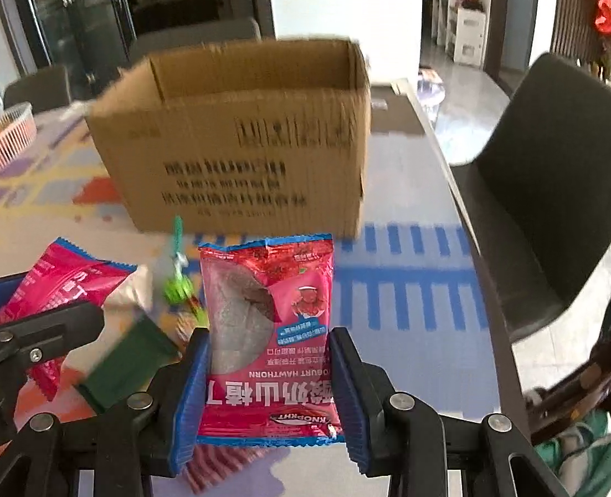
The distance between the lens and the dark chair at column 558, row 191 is 50.6 centimeters.
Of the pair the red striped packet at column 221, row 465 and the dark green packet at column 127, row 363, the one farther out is the dark green packet.
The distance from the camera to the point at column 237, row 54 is 31.5 centimeters.
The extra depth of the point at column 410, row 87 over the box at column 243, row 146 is 34.2 centimeters.
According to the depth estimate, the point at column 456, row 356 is 23.8 centimeters from the camera.
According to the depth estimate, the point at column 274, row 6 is 110.3 centimeters from the camera.
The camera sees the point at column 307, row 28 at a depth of 116.7 centimeters.
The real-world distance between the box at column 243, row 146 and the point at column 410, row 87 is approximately 48.4 centimeters.
